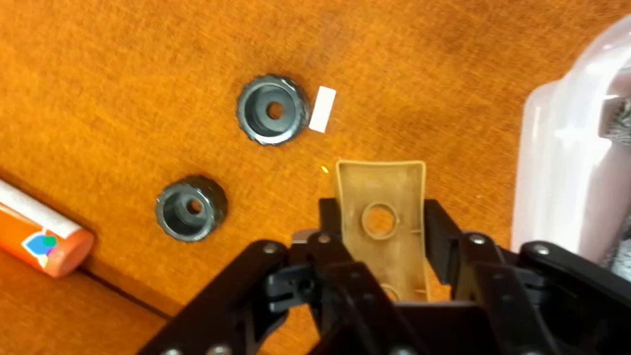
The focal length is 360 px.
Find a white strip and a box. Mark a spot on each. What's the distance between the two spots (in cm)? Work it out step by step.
White strip: pixel (323, 109), depth ≈ 32.7 cm
Box: pixel (552, 168), depth ≈ 19.0 cm
Gap across the image ≈ 13.1 cm
Depth gap = 32.7 - 19.0 = 13.7 cm
Total distance = √(gap across the image² + depth gap²) = √(13.1² + 13.7²) = 19.0 cm
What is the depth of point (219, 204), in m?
0.347
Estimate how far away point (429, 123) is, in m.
0.317
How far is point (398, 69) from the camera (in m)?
0.309
